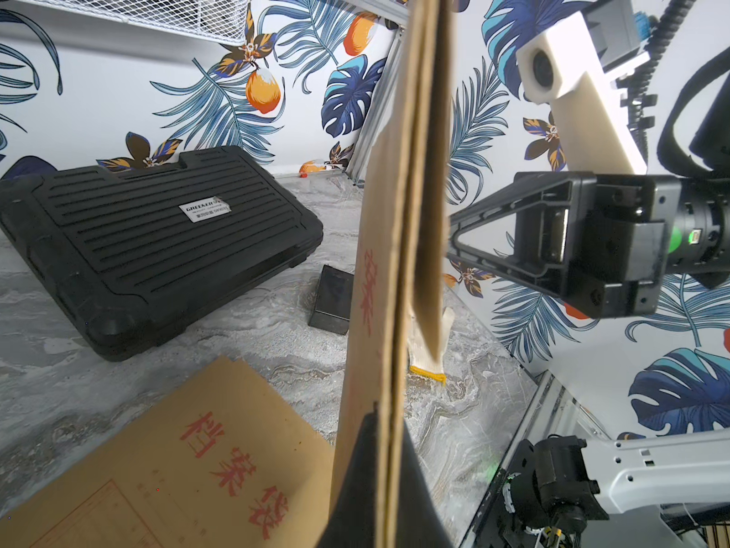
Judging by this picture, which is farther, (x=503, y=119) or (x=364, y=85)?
(x=364, y=85)

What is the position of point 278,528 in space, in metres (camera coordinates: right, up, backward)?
(-0.094, -0.263, -0.361)

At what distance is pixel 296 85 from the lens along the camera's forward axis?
650mm

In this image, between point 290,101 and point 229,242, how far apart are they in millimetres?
359

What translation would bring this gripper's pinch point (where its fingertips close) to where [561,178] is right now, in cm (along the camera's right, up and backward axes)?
(10.5, 9.7, -6.7)

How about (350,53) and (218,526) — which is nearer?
(218,526)

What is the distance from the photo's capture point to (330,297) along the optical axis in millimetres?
539

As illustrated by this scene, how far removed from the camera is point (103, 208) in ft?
1.435

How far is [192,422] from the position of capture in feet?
1.286

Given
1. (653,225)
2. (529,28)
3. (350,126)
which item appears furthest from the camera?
(350,126)

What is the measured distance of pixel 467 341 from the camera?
2.153 ft

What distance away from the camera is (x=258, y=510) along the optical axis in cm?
36.4

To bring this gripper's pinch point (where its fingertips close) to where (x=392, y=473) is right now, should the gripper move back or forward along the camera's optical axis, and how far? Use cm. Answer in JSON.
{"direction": "back", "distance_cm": 2.9}

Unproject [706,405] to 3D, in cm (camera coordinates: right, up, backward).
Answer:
(59.6, -21.4, -50.0)

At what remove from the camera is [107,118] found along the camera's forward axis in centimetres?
48.9

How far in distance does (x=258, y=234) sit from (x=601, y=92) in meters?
0.474

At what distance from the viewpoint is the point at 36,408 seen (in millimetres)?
353

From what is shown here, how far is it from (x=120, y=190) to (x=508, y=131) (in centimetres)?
69.1

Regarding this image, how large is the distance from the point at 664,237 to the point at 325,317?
0.442 meters

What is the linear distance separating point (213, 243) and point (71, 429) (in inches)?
9.64

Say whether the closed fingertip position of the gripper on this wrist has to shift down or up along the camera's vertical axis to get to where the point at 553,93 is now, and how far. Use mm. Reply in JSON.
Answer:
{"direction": "up", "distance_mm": 141}

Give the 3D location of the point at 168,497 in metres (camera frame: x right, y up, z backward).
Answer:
(-0.203, -0.217, -0.346)

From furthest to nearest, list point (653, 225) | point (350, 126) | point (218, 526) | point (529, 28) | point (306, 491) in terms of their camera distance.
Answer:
1. point (350, 126)
2. point (529, 28)
3. point (306, 491)
4. point (218, 526)
5. point (653, 225)

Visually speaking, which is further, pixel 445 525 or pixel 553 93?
pixel 445 525

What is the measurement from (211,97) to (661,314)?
2.905 ft

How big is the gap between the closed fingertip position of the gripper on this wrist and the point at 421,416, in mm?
454

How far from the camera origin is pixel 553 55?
14.9 centimetres
